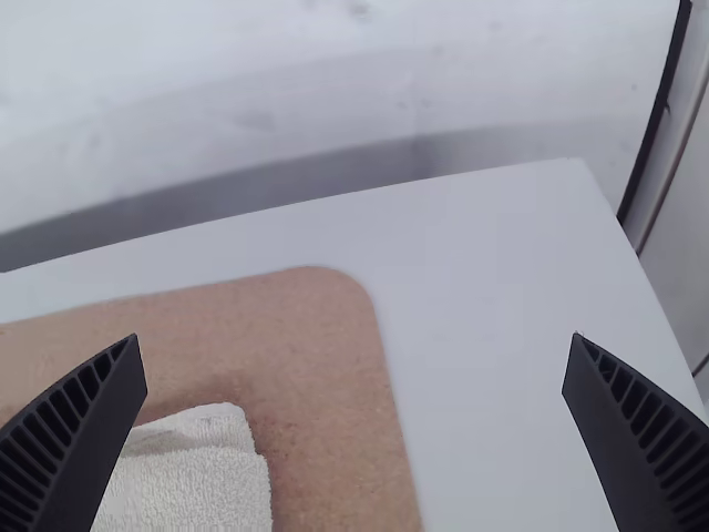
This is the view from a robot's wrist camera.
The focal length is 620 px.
<question>Would you say the surface at (484, 276) or the towel is farther from the camera?</question>
<answer>the surface at (484, 276)</answer>
